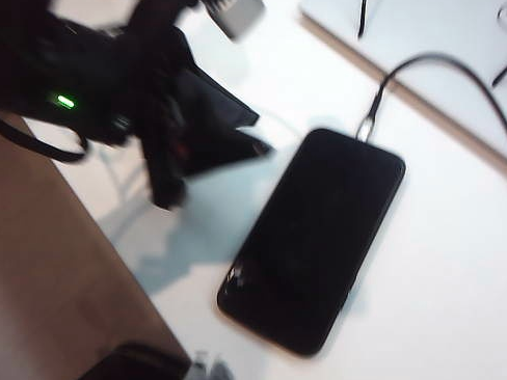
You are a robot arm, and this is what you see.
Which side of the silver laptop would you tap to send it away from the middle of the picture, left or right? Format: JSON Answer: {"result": "left"}
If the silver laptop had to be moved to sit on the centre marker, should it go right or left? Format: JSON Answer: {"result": "left"}
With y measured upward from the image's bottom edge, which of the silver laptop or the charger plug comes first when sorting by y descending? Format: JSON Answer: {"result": "the silver laptop"}
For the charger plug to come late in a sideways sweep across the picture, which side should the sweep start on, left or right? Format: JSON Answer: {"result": "left"}
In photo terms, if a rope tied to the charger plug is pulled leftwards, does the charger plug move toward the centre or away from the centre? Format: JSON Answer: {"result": "toward the centre"}
